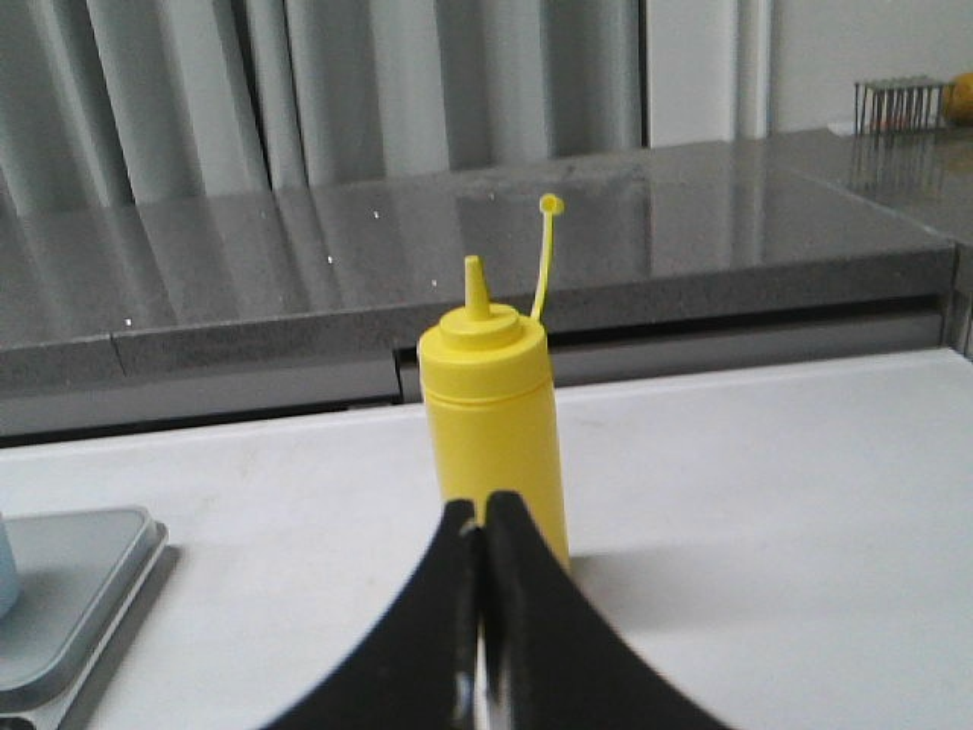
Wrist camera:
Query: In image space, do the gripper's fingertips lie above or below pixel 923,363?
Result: below
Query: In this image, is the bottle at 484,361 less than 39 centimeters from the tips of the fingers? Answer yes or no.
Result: yes
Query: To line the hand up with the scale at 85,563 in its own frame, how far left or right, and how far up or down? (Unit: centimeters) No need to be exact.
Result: 24 centimeters left, then 20 centimeters down
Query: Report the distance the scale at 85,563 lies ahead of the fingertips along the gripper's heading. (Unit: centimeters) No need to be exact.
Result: approx. 27 centimeters
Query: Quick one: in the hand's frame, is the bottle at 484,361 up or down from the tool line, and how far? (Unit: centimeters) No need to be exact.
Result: 5 centimeters down
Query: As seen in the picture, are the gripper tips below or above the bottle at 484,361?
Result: below
